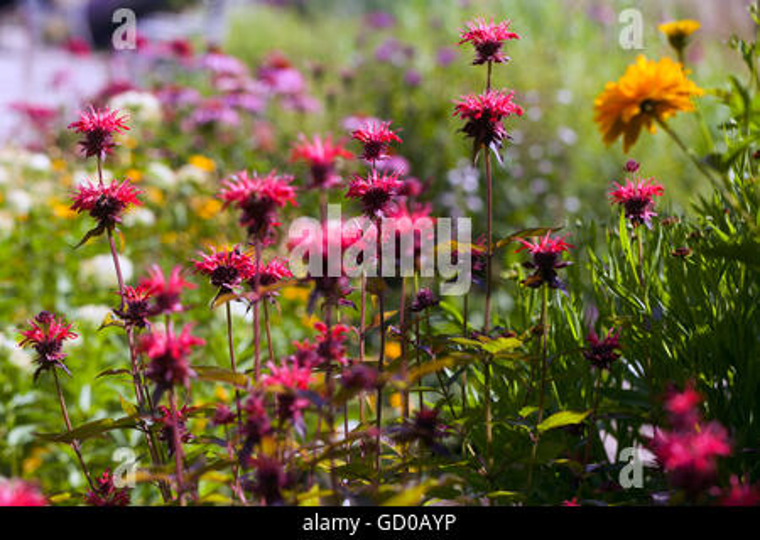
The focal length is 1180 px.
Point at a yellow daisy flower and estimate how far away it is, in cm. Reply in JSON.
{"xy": [644, 100], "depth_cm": 101.0}
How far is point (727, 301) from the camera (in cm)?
126.3
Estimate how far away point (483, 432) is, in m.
1.310
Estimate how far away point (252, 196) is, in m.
0.942
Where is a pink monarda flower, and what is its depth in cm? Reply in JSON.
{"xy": [259, 201], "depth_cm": 94.1}
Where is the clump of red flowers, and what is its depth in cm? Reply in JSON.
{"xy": [689, 444], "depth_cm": 85.7}
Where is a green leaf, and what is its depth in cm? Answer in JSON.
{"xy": [563, 419], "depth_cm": 106.9}
